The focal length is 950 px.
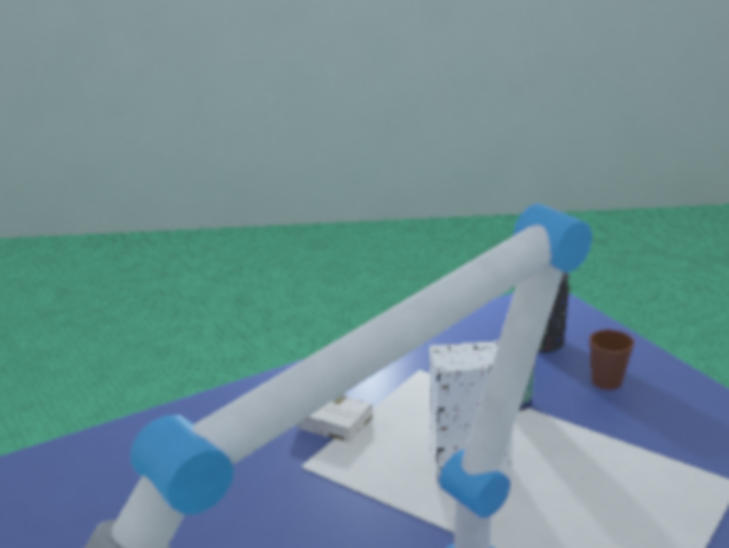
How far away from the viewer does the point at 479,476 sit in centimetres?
99.6

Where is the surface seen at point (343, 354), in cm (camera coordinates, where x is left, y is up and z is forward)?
(1.7, -6.8, 80.0)

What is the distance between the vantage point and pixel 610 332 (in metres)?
1.452

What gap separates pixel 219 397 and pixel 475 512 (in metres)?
0.572

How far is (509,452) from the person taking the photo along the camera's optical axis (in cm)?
123.1

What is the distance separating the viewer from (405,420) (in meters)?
1.378

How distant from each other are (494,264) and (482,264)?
1.3 cm

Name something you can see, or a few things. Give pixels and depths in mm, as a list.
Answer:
- cup (610, 358): 1399 mm
- box (338, 418): 1342 mm

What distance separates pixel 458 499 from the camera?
1.012 m

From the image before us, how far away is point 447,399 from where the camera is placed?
1184mm

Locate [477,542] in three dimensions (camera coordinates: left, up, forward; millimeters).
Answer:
(-125, -299, 1036)

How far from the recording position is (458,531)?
1041mm

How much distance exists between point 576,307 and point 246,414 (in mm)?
1039

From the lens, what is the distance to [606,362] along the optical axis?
4.614 ft

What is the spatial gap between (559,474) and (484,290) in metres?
0.478
